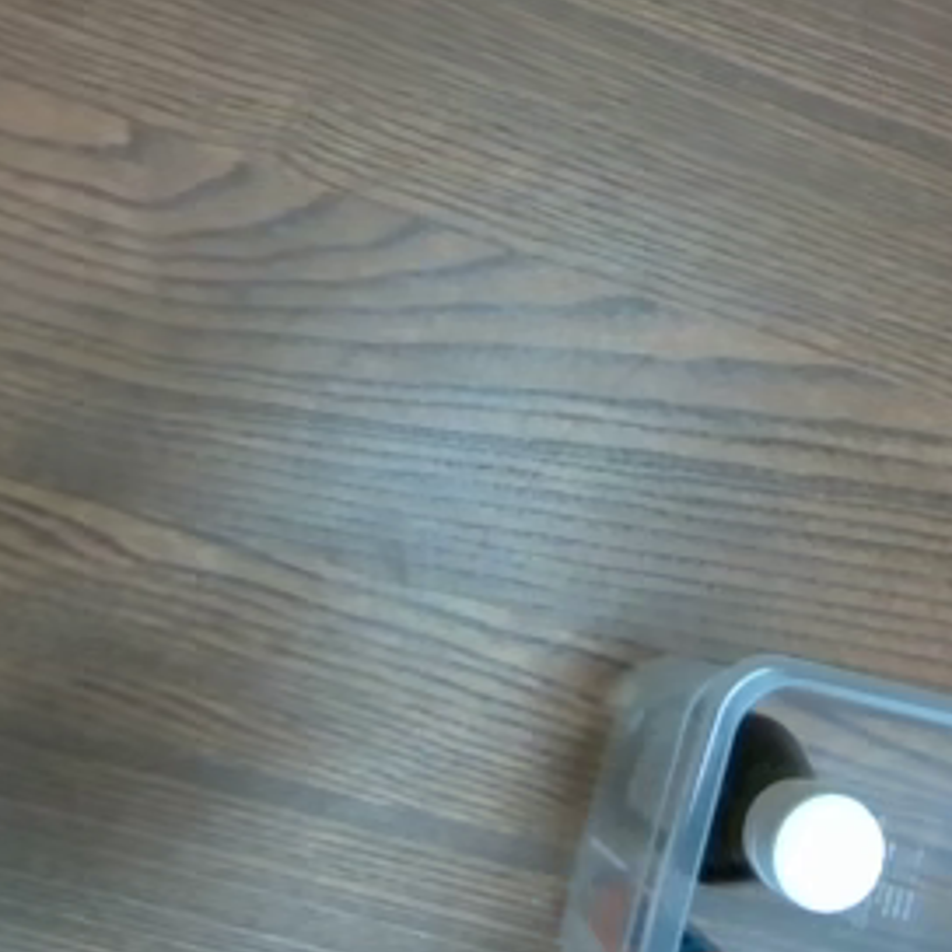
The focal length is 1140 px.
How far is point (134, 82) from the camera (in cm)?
36.9
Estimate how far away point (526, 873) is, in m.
0.387
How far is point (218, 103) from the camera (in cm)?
37.3
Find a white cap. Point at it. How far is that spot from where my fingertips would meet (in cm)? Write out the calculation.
Where the fingertips would meet: at (414, 902), depth ≈ 9.5 cm
White cap: at (813, 834), depth ≈ 28.1 cm
Ahead = object depth − fingertip depth = 28.1 − 9.5 = 18.6 cm
Right of the fingertips ≈ 9.7 cm
Down from the fingertips ≈ 4.9 cm
Straight-line distance = √(ahead² + right² + down²) = √(18.6² + 9.7² + 4.9²) = 21.5 cm
